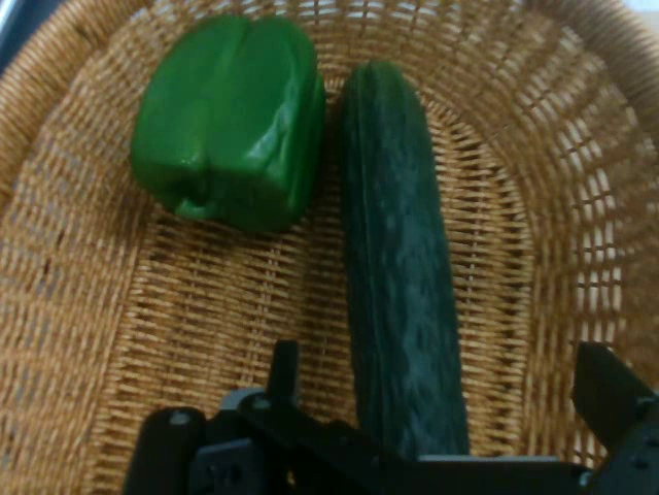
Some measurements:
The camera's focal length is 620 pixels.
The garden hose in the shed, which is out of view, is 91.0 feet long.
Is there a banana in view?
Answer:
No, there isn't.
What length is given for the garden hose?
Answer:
The garden hose is 91.0 feet long.
How far away from the viewer does the long dark green cucumber seen at (397, 259) sit, in millimetres?
Answer:
From where the picture was taken, the long dark green cucumber seen at (397, 259) is about 213 mm away.
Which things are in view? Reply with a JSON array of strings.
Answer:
["green bell pepper", "cucumber", "woven basket", "black gripper"]
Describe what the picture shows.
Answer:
A green bell pepper and a dark green cucumber lie in a woven basket, with parts of a black gripper at the bottom of the view.
I'd like the distance from the camera to the glossy green bell pepper seen at (231, 118). Report lengths in millimetres.
Answer:
The camera is separated from the glossy green bell pepper seen at (231, 118) by 226 mm.
Relative to the camera, is pixel (417, 452) nearer than pixel (152, 163)?
Answer:
yes
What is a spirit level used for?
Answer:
A spirit level is used to check whether a surface is level or upright.
